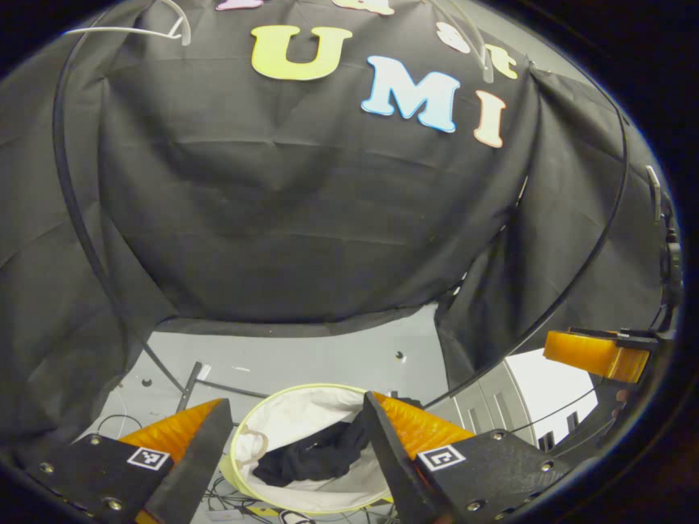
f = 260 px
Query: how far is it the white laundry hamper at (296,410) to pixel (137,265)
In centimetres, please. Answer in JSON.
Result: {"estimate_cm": 86.6}
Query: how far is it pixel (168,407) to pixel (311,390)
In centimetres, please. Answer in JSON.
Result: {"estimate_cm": 75.6}
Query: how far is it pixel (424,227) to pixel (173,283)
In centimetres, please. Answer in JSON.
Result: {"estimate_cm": 109.8}
